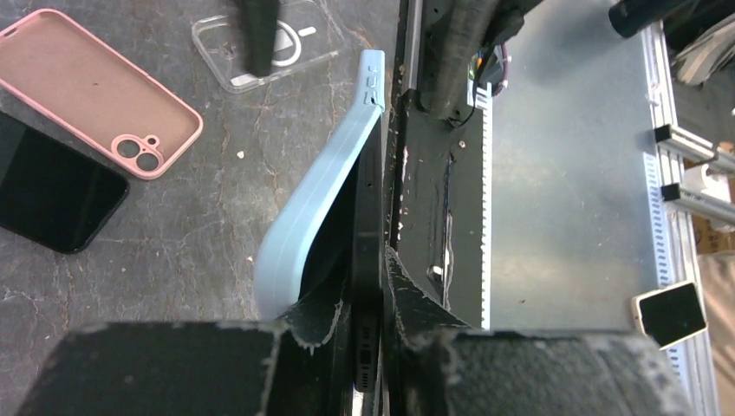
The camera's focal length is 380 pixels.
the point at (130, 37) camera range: 334 millimetres
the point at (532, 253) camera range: 482 millimetres
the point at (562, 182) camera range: 538 millimetres
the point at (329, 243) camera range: 105 millimetres
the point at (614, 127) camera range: 628 millimetres
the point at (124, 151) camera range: 312 millimetres
